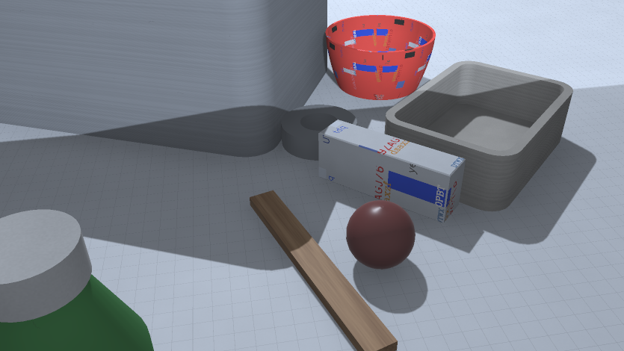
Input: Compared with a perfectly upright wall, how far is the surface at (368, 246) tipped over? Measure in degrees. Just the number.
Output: 15
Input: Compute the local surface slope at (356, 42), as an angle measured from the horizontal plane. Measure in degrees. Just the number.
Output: 77
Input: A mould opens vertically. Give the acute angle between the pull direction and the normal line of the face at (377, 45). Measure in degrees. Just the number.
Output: 75
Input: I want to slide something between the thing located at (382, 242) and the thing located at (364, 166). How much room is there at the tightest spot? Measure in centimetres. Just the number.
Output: 4
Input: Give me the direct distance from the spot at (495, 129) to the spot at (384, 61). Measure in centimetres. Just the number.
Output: 12
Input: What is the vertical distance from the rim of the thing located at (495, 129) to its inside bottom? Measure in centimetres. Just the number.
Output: 4
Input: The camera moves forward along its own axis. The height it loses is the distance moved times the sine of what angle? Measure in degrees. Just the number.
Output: 33
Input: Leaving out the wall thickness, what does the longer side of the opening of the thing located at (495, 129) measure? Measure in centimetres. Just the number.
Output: 13
